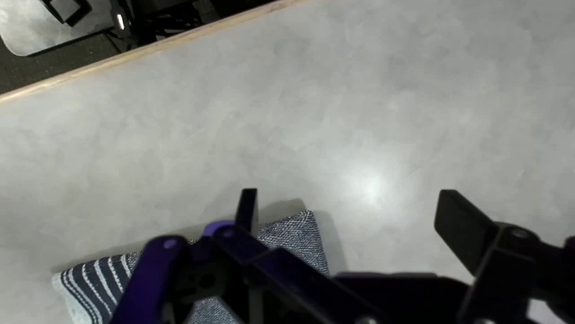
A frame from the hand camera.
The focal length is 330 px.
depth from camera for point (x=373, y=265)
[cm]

about 50.6 cm

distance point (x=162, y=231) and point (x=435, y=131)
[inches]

about 16.2 in

